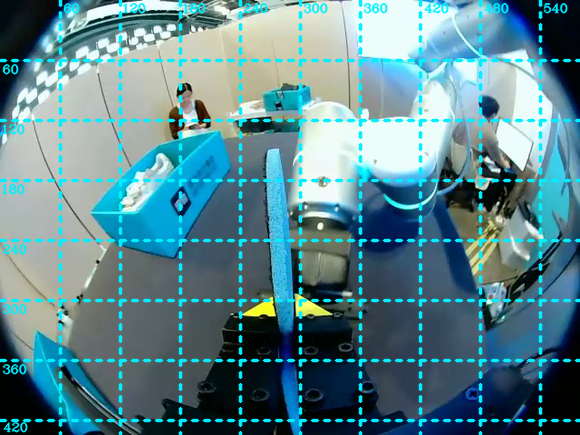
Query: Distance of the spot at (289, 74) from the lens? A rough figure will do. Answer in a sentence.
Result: Its depth is about 166 cm.
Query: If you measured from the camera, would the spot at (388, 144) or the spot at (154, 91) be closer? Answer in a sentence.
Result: The spot at (388, 144) is closest.
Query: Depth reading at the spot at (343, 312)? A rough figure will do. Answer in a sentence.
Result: I'd say 19 cm.
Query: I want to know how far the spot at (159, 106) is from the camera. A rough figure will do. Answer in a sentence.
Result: It's 147 cm away.
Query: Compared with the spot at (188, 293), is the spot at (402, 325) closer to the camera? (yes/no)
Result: yes
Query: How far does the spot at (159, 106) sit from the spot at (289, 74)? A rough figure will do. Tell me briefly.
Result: About 150 cm.
